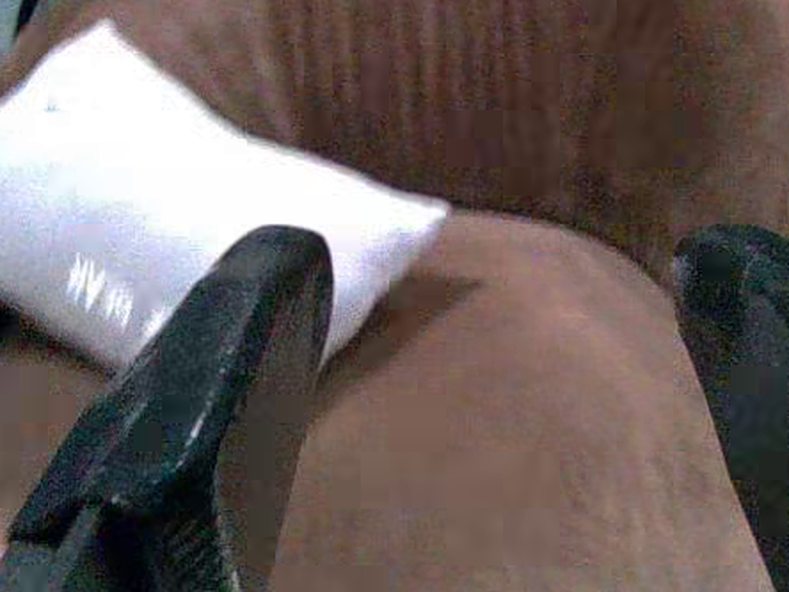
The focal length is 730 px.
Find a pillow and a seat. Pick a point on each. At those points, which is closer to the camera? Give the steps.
Pillow: pixel (96, 191), depth: about 54.2 cm
Seat: pixel (617, 66), depth: about 70.0 cm
Comparison: 54.2 < 70.0
Closer: pillow
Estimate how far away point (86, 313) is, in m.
0.526
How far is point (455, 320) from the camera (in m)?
0.625
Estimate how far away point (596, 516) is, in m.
0.468
